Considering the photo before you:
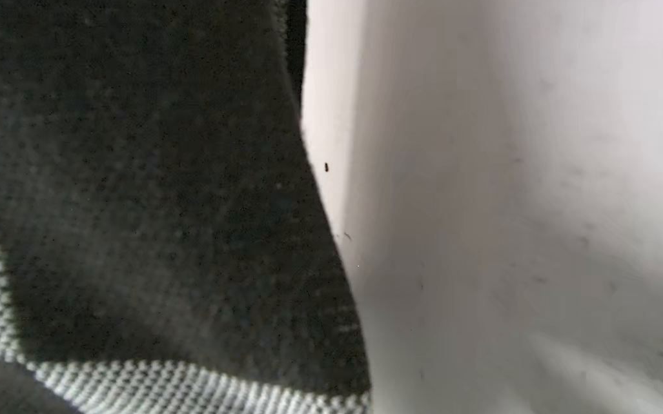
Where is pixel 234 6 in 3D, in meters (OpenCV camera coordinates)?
(-0.016, -0.031, 0.074)

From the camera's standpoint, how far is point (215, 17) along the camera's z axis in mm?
72

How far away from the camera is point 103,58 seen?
6.6 cm

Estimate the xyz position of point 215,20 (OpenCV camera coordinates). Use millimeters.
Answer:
(-19, -28, 72)

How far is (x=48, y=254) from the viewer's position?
7.3 cm

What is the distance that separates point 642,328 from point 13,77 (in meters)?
0.105

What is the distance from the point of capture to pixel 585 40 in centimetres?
7.3

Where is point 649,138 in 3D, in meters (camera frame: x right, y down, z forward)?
(0.047, -0.009, 0.064)

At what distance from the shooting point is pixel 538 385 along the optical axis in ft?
0.311

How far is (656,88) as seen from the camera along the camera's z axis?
0.204 feet

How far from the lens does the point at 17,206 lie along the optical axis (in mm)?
70

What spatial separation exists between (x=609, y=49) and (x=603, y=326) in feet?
0.149

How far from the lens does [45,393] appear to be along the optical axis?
0.097 meters

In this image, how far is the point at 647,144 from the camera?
6.5 cm

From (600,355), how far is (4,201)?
0.106 meters
